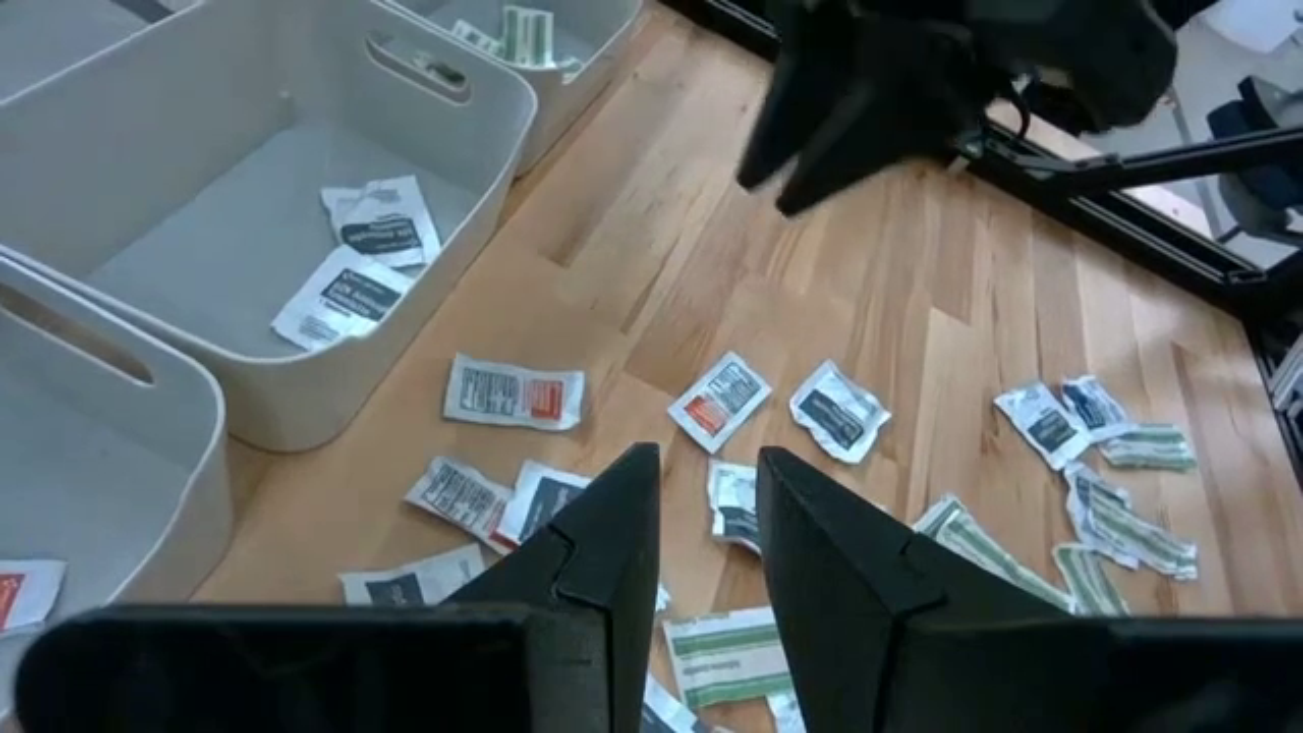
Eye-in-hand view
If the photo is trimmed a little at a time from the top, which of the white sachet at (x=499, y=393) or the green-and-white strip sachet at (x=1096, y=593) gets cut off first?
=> the white sachet
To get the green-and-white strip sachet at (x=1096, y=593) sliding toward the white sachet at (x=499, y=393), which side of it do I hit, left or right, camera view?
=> right
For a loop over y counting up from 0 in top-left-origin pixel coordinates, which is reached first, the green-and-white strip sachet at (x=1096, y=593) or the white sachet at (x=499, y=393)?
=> the white sachet
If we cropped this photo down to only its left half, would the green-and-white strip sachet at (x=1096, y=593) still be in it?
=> no
